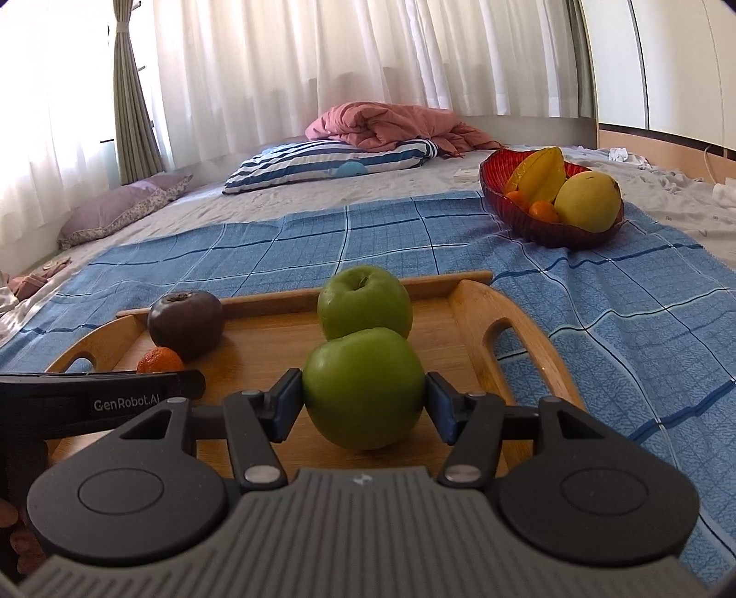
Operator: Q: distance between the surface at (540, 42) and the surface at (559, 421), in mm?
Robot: 1879
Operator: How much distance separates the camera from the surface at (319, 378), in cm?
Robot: 12.1
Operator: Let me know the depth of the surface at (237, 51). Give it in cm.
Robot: 125.9
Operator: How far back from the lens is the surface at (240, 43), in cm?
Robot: 124.0
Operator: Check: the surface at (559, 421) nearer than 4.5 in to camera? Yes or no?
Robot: yes
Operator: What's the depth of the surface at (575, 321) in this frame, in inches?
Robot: 8.8
